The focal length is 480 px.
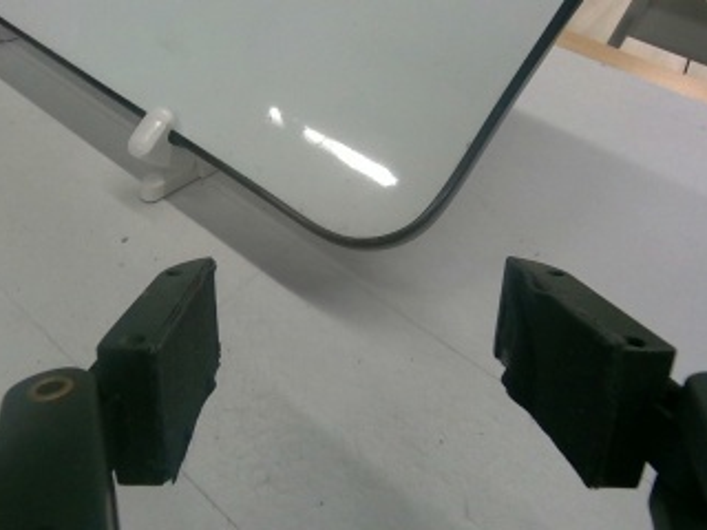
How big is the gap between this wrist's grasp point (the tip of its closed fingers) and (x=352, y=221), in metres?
0.055

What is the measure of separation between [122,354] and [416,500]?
109 mm

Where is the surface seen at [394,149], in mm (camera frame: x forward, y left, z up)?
(163, -13, 39)

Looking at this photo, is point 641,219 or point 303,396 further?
point 641,219

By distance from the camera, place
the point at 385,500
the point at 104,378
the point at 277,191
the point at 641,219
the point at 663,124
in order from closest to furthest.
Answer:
the point at 104,378 → the point at 385,500 → the point at 277,191 → the point at 641,219 → the point at 663,124

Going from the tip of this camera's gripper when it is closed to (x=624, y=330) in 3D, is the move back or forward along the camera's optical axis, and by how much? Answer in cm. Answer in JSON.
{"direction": "back", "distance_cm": 3.8}

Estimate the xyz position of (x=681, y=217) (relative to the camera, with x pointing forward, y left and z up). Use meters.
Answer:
(0.261, -0.169, 0.025)

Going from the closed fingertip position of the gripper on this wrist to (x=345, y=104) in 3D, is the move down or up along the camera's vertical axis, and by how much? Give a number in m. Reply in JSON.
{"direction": "up", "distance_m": 0.063}

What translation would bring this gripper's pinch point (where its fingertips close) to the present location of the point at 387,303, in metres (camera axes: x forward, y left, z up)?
(0.075, -0.013, -0.008)

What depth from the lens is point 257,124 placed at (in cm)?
17.7

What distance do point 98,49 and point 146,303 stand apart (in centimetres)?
17.6

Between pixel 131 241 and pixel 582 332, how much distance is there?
0.545 ft

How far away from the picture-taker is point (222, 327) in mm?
168

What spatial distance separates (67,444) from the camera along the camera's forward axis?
54 mm

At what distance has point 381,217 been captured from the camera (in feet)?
0.530

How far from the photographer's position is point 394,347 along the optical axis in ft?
0.574

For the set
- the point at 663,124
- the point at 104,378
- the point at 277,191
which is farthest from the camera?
the point at 663,124

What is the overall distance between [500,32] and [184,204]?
138 millimetres

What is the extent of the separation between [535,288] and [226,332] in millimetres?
112

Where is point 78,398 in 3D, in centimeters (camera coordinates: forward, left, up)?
(6.1, 3.7, -1.8)

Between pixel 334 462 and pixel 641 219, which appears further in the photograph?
pixel 641 219

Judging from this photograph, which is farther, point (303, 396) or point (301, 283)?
point (301, 283)

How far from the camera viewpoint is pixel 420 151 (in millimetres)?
161

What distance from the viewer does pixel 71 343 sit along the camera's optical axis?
0.154m

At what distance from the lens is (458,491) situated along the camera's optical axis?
0.147 metres

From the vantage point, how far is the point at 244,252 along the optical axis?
0.191 metres

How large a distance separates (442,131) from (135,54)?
0.439 feet
